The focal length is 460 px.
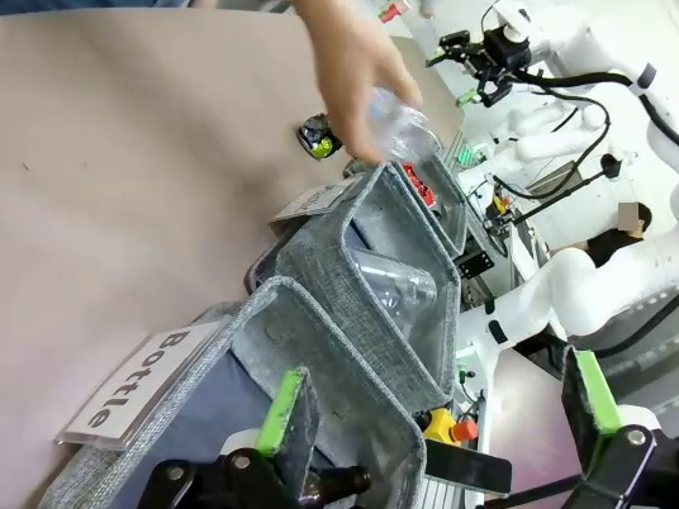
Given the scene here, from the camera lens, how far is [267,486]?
0.089m

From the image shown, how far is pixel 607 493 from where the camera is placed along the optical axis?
0.234ft

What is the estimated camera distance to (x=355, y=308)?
0.410 metres

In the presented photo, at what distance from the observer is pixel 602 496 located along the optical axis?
71 millimetres

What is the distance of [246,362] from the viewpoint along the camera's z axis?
0.400 meters

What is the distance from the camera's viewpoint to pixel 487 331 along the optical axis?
0.921m

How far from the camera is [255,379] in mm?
404

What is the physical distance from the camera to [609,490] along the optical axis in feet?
0.236
